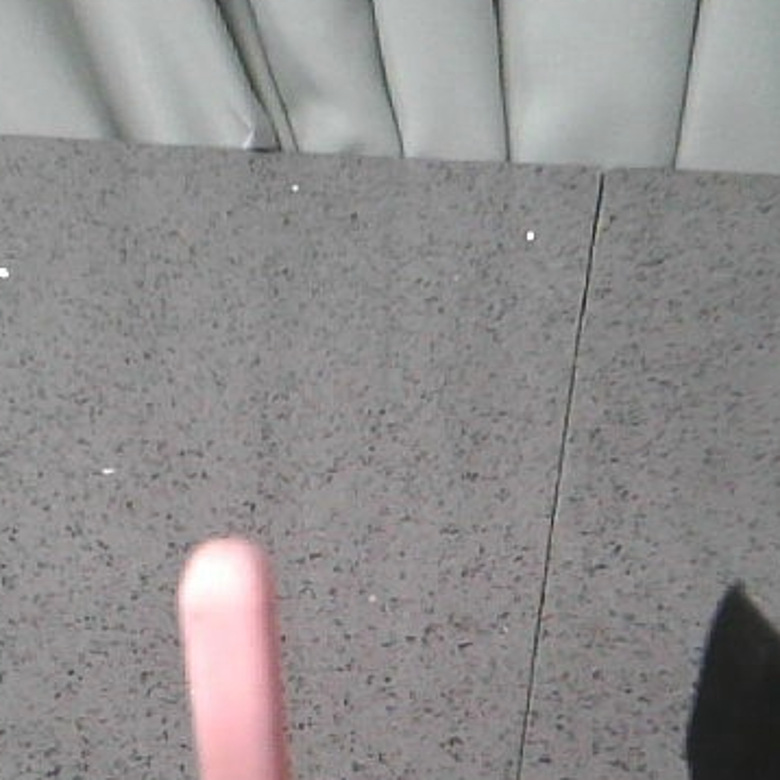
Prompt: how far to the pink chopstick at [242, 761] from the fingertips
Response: Approximately 3.5 centimeters.

